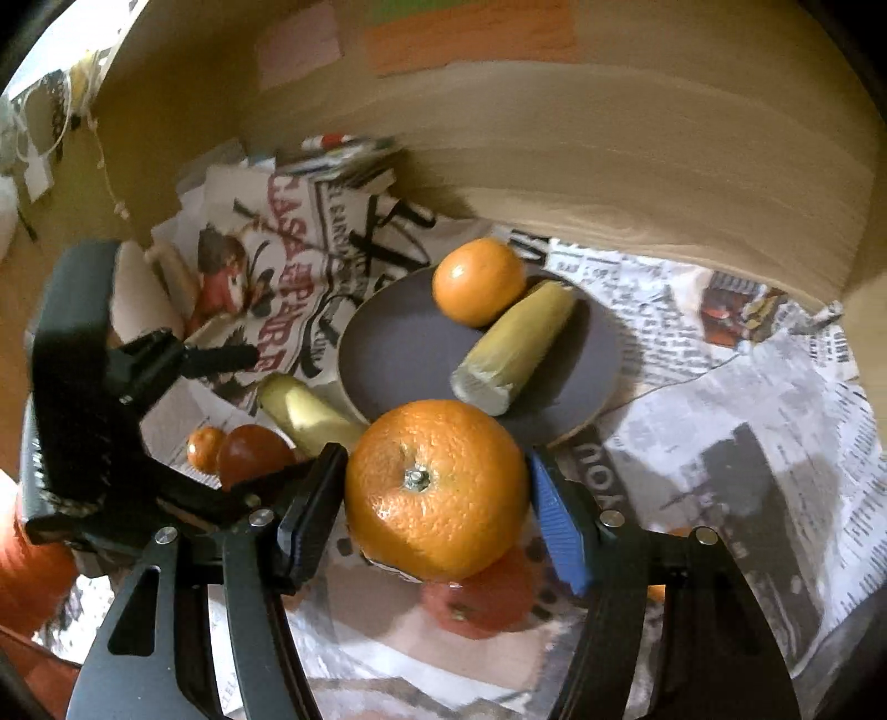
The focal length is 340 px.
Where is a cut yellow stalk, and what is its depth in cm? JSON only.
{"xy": [497, 368], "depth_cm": 18.2}
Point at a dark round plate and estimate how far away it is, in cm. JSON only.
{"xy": [398, 348], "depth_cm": 25.2}
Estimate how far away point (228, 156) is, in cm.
36.6
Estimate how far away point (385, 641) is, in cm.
12.1
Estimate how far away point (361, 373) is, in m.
0.226
